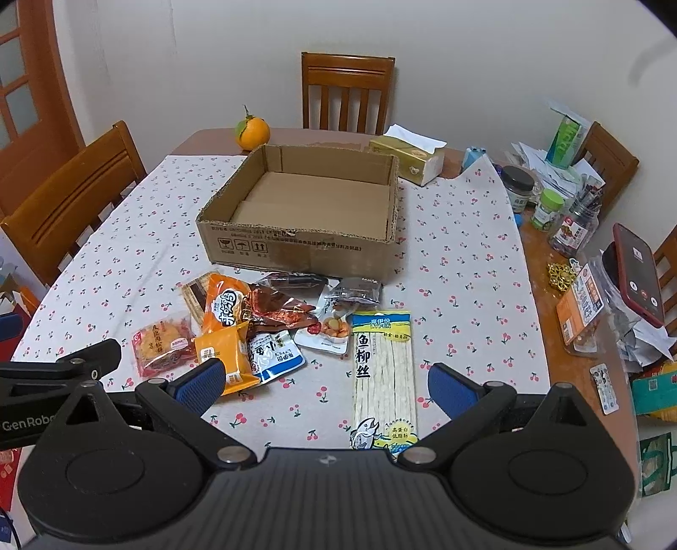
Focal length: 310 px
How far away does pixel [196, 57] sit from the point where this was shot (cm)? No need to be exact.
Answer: about 111 cm
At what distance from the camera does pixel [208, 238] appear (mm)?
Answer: about 395 mm
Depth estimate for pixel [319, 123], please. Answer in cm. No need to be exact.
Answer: about 127 cm
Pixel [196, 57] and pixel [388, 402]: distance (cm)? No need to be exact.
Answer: about 163 cm
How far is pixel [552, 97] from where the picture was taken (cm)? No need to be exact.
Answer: about 94 cm
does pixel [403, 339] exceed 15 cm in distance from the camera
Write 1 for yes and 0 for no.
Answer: 1
